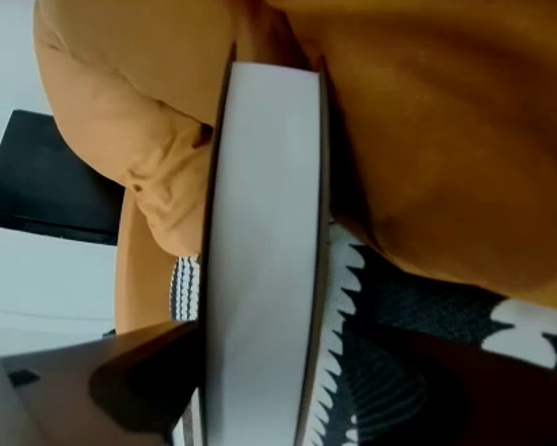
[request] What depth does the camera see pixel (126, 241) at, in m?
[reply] I'd estimate 0.454 m.
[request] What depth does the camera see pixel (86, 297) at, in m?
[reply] I'd estimate 0.723 m.
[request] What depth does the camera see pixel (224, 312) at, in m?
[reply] I'd estimate 0.073 m.
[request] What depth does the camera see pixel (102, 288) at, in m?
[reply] I'd estimate 0.784 m.
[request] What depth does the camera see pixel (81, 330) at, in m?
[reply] I'd estimate 0.693 m.
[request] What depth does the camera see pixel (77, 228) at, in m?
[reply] I'd estimate 0.486 m.
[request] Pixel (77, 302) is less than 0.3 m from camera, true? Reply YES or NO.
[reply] NO
